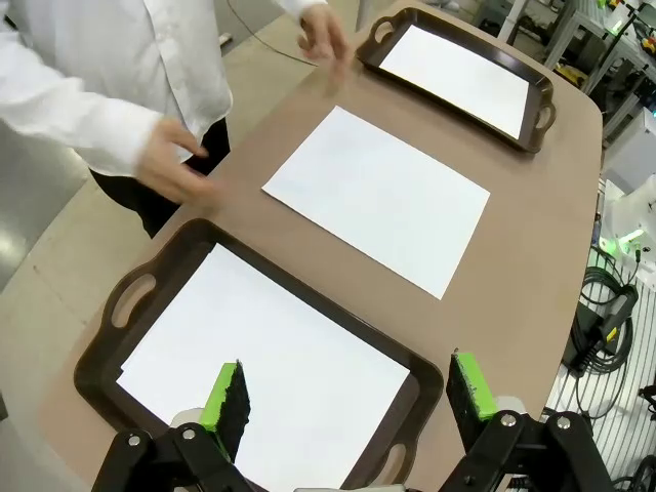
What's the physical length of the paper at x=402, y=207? Maybe 29.4 centimeters.
